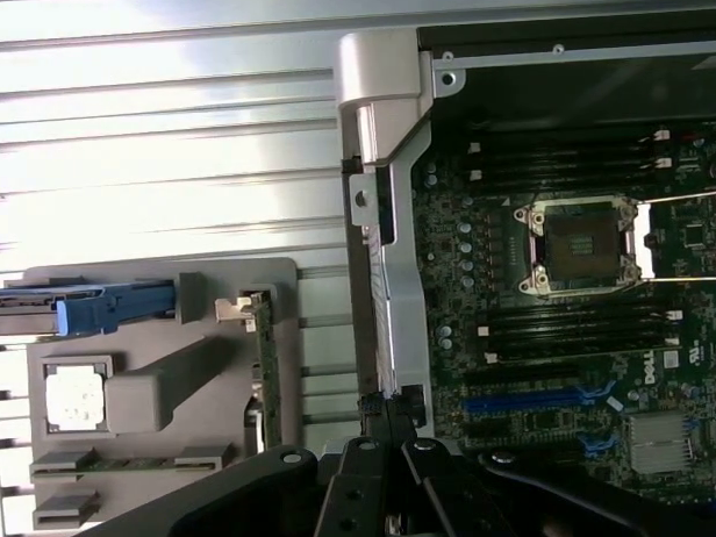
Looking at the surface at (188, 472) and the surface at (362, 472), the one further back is the surface at (188, 472).
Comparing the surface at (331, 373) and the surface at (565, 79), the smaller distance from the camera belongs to the surface at (565, 79).
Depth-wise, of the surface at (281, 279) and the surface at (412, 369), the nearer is the surface at (412, 369).
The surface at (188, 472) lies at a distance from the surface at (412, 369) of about 233 mm.
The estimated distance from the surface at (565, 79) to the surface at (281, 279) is 239 mm.
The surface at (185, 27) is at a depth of 367 mm.
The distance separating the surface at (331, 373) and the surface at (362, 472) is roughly 284 mm.
